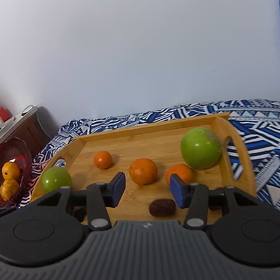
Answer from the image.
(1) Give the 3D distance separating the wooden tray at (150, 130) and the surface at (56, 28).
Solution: Just about 470 millimeters.
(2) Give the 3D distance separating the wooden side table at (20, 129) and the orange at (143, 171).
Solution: Just about 558 millimeters.
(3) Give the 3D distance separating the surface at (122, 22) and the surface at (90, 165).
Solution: Just about 384 millimeters.
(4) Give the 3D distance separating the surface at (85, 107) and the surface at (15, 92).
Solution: Just about 432 millimeters.
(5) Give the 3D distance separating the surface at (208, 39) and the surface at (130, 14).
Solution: Just about 222 millimeters.
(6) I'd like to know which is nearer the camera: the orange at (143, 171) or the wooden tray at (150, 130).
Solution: The orange is closer to the camera.
